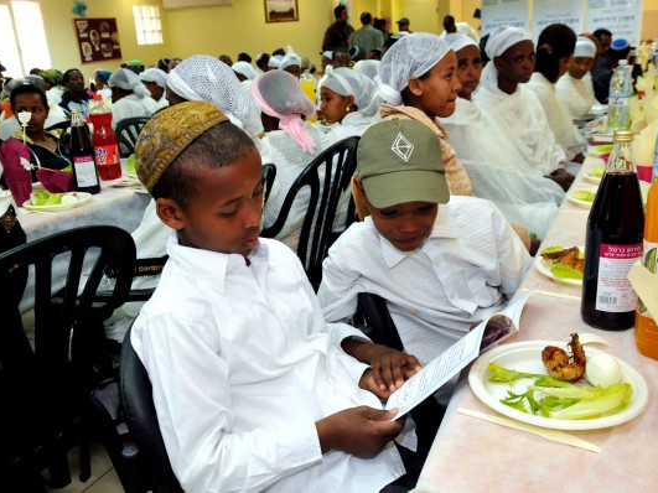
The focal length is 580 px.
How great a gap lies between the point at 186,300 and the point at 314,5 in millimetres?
13542

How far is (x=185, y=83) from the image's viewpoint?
250 cm

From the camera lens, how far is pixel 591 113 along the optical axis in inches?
205

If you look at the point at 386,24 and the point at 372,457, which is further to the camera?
the point at 386,24

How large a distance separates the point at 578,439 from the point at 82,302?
1158 millimetres

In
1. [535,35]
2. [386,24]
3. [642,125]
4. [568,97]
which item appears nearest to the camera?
[642,125]

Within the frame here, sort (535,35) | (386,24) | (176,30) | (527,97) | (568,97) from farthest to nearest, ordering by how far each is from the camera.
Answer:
(176,30) → (386,24) → (535,35) → (568,97) → (527,97)

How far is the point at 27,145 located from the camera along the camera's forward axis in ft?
9.66

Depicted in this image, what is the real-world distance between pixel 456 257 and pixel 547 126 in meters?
2.54

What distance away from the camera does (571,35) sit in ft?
14.2

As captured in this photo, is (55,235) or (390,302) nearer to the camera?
(55,235)

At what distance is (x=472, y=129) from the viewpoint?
2920 mm

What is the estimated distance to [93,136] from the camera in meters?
2.98

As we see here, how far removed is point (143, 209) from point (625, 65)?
3.32 m

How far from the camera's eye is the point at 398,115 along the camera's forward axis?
224 cm

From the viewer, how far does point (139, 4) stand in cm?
1301

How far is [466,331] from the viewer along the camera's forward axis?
1.53 m

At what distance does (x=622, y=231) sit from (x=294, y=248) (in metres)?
1.69

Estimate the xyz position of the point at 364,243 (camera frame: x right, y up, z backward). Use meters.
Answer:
(0.09, 0.01, -1.45)

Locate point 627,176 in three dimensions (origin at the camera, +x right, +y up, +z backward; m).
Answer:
(0.53, 0.12, -1.02)

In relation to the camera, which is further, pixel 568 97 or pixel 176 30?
pixel 176 30

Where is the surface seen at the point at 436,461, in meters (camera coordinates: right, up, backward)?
(0.14, -0.28, -0.74)

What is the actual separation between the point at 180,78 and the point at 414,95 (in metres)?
1.02
